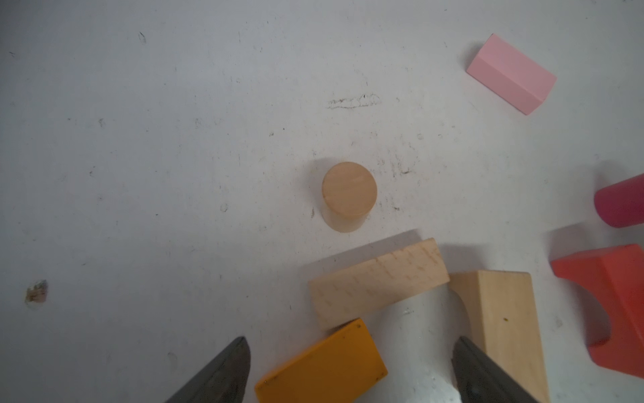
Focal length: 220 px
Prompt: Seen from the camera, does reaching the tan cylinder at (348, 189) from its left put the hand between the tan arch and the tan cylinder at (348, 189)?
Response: no

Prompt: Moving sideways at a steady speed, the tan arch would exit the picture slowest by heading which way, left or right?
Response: left

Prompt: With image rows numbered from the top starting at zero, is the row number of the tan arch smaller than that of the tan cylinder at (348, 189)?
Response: no

